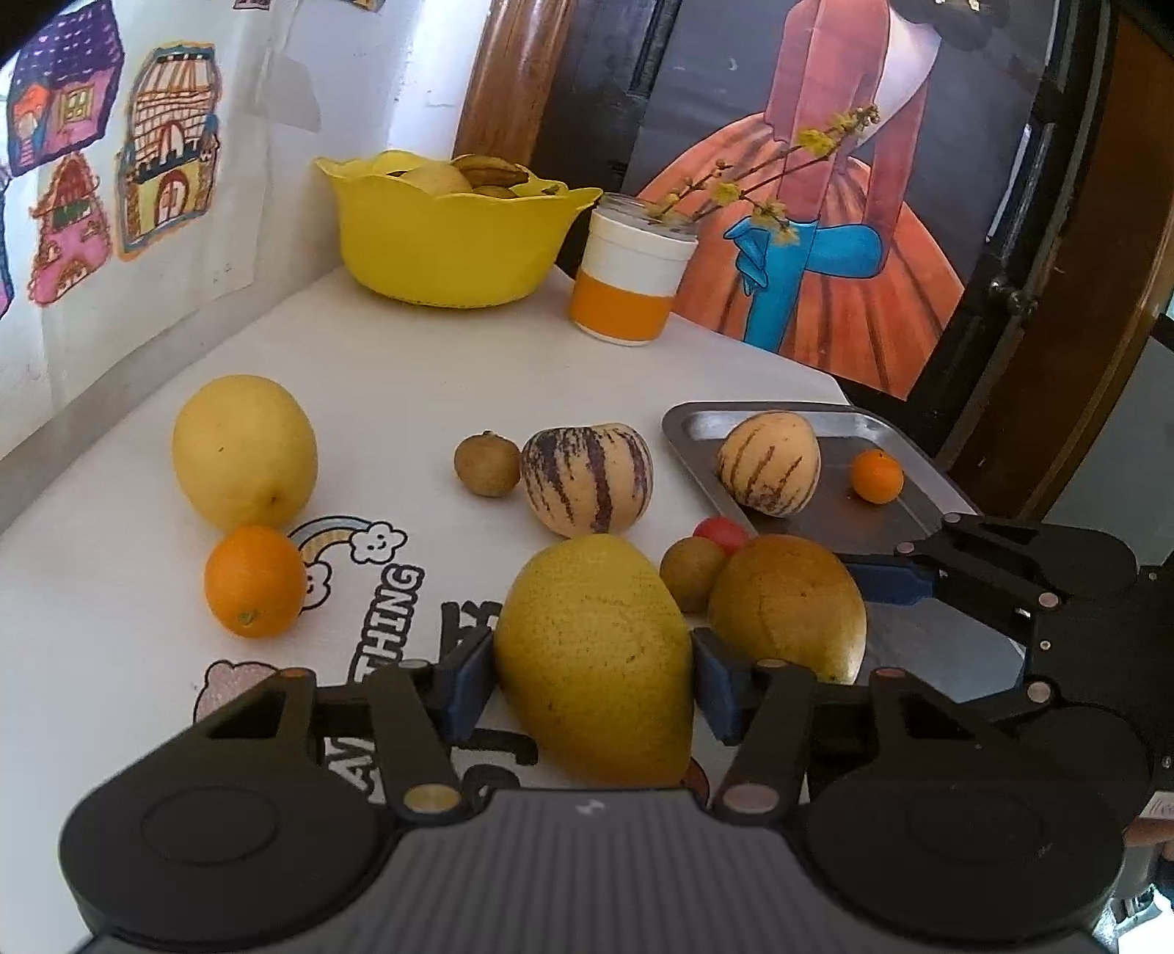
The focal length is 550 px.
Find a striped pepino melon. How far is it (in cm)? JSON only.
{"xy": [585, 478], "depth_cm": 19.0}
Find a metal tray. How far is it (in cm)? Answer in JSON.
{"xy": [837, 518], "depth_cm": 27.9}
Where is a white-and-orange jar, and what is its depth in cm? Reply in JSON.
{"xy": [633, 266], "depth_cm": 35.6}
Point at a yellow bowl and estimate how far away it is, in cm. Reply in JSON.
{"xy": [462, 249], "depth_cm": 31.0}
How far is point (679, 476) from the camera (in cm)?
27.6
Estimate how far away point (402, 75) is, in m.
0.36
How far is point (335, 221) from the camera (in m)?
0.36
